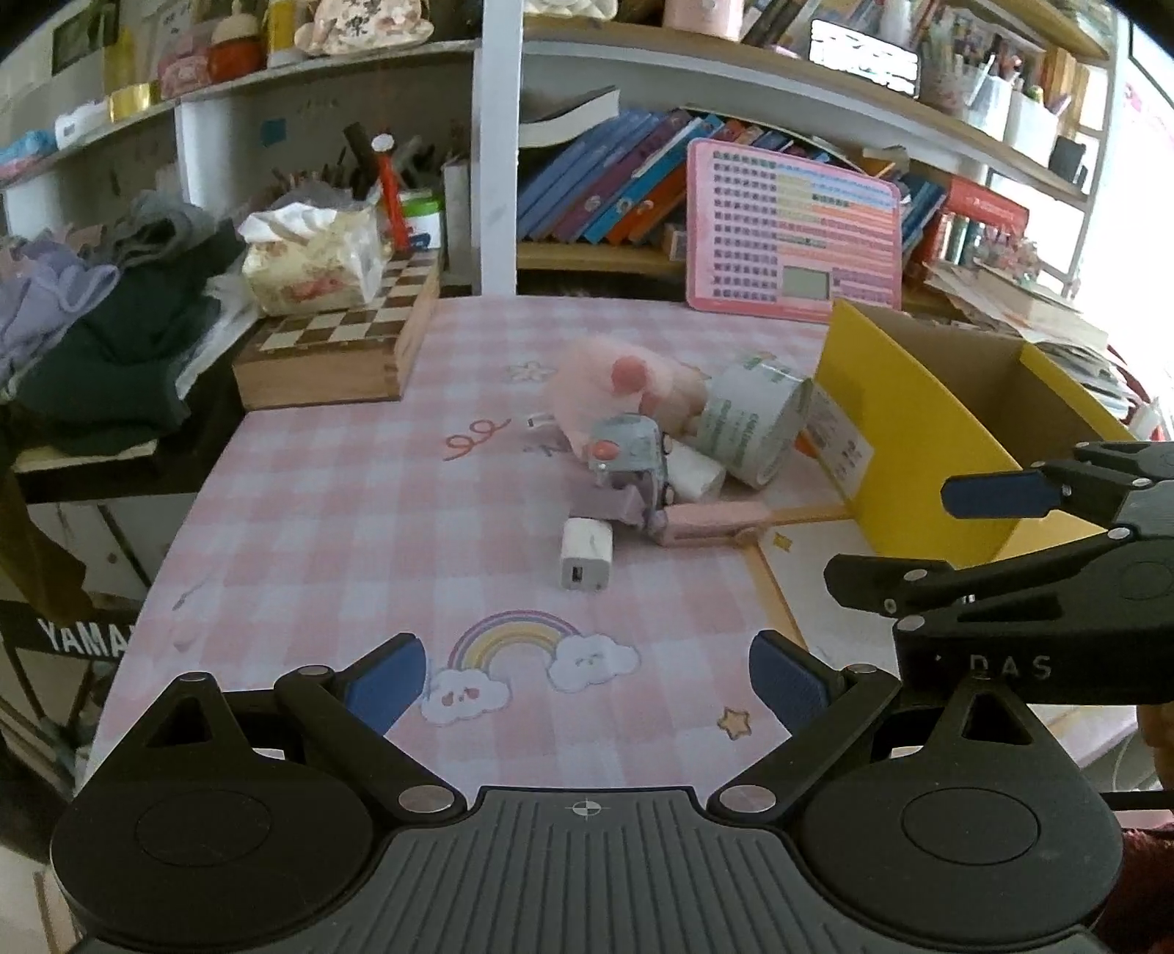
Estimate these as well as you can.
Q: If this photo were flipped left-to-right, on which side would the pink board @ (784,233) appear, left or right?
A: left
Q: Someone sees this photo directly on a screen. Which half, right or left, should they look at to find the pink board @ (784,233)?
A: right
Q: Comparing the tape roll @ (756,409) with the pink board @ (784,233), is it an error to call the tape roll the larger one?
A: yes
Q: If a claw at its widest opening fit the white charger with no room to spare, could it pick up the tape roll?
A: no
